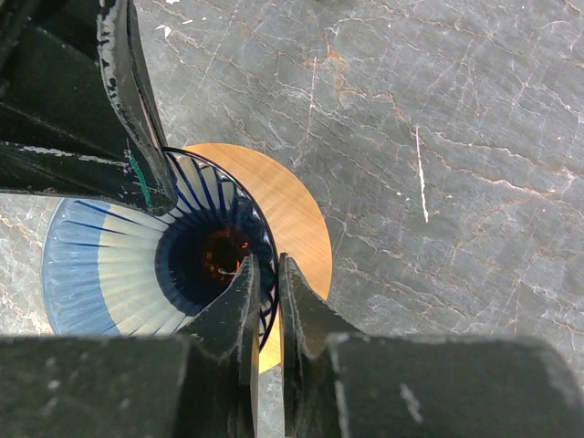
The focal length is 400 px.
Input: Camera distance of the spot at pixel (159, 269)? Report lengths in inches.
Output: 7.6 inches
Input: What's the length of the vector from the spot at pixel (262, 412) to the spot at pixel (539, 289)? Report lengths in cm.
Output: 27.1 centimetres
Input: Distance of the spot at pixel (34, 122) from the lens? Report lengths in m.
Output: 0.106 metres
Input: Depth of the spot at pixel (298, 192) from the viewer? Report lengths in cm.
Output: 19.5 centimetres
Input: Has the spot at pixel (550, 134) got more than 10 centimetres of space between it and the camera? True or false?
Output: true
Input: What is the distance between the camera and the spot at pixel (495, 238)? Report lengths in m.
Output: 0.280 metres
